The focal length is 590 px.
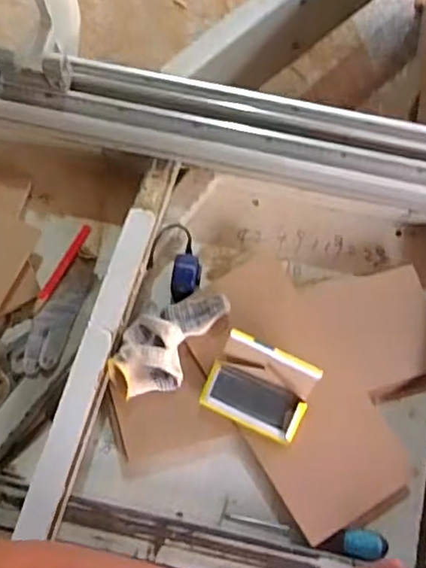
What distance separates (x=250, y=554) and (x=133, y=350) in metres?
0.29

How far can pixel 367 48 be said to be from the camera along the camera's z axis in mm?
1914

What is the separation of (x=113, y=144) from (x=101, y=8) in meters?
1.30

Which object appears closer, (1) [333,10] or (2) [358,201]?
(2) [358,201]

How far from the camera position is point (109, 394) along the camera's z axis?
0.79 meters

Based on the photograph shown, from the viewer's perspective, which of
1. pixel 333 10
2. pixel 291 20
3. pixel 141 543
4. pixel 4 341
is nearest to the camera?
pixel 141 543

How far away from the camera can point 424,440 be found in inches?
32.05

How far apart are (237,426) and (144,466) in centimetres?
13.9

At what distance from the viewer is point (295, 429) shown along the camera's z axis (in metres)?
0.76

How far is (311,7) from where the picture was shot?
145.6cm

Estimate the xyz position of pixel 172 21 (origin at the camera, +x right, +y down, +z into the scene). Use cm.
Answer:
(-13.0, -84.1, 191.0)

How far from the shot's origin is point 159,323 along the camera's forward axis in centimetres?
76.9

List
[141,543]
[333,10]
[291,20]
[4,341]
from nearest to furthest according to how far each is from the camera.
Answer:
1. [141,543]
2. [4,341]
3. [291,20]
4. [333,10]

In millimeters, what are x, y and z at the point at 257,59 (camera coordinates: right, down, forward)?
(107, -540, 1432)

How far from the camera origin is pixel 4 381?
2.671 ft

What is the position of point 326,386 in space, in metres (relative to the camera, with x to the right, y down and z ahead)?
(0.153, 0.139, 0.797)

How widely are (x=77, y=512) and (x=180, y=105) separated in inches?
21.40

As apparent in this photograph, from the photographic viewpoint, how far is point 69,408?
0.73 meters

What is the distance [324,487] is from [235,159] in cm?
45.2

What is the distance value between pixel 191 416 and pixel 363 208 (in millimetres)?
399

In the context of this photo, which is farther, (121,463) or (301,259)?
(301,259)

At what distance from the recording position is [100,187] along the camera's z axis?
2.984 feet

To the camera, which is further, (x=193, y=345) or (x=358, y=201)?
(x=358, y=201)
